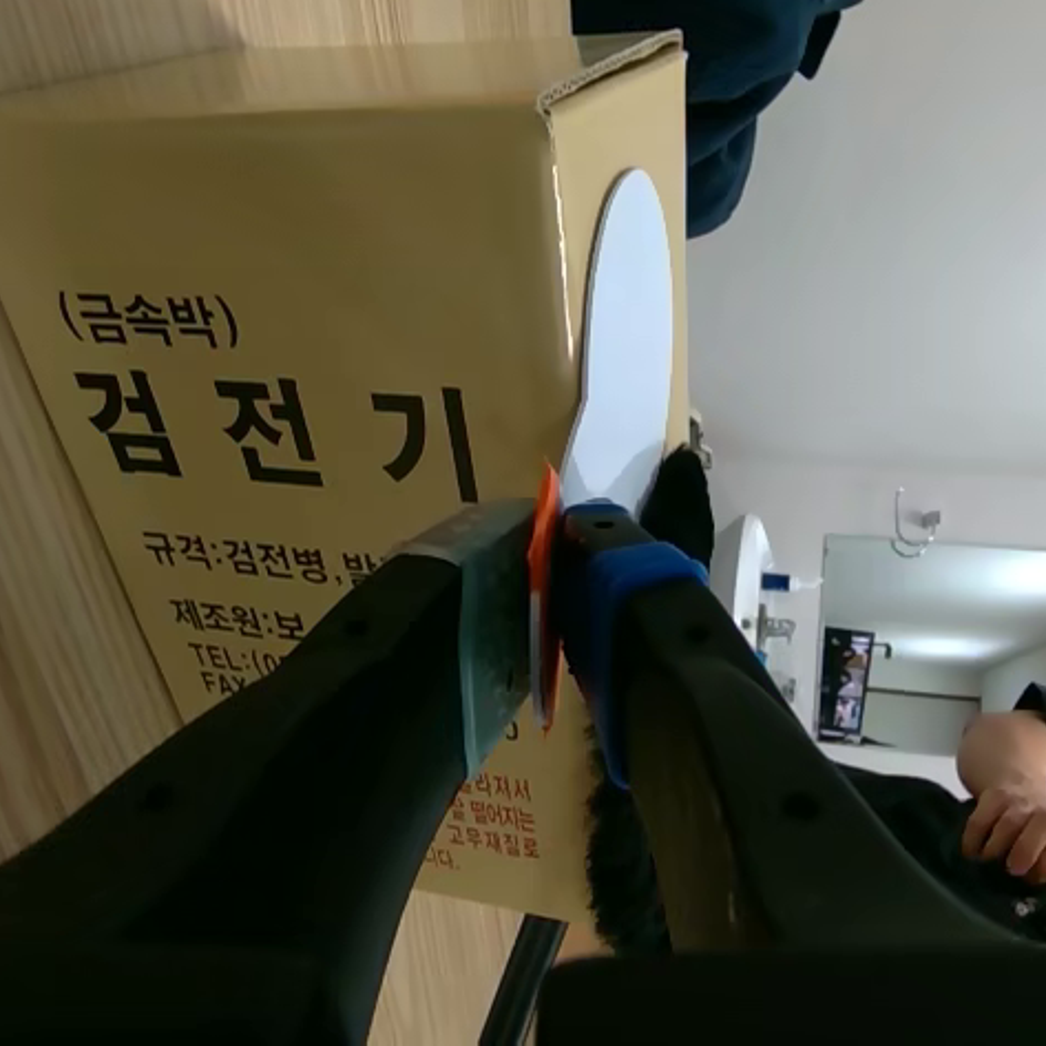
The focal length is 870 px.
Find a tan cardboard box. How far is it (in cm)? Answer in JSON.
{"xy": [290, 273], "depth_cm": 12.7}
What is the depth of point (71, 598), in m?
0.167
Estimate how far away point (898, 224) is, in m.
1.520
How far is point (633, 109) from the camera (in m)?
0.149
